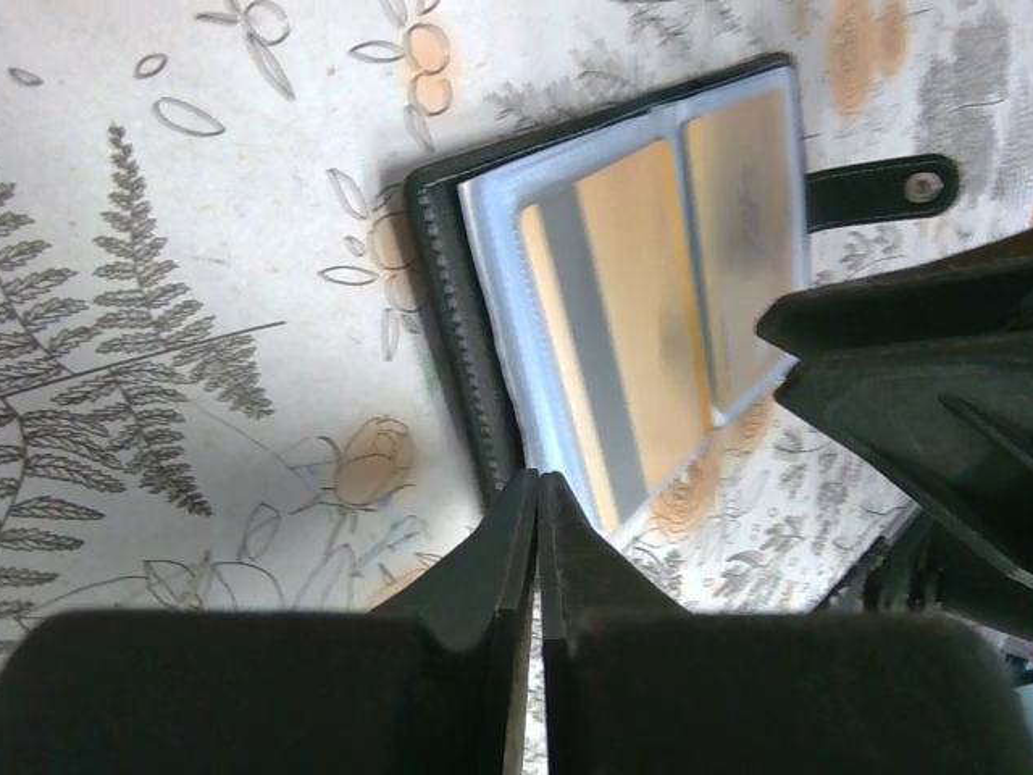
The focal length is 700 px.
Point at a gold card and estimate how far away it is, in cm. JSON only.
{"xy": [738, 144], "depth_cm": 19.3}
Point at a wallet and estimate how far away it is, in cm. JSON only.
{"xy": [609, 230], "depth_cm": 15.9}
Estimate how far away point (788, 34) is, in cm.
22.4
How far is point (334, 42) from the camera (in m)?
0.12
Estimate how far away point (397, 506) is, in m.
0.14
